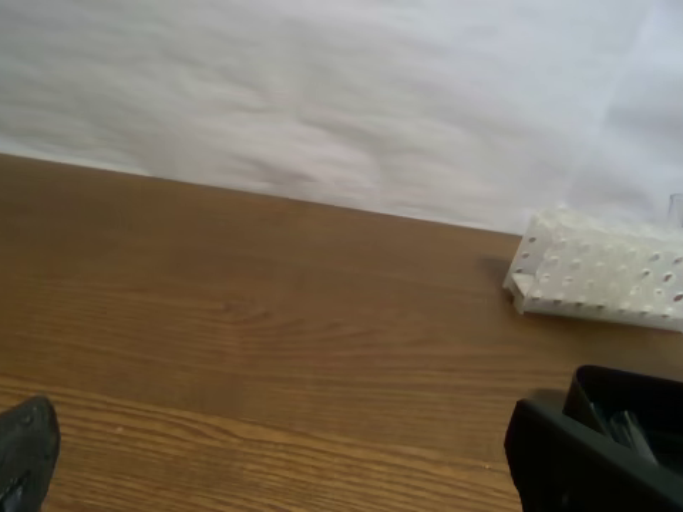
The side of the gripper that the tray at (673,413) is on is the right.
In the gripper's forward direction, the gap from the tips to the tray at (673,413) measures 18.8 cm.
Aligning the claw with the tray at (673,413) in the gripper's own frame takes 26.9 cm right and 17.0 cm down.
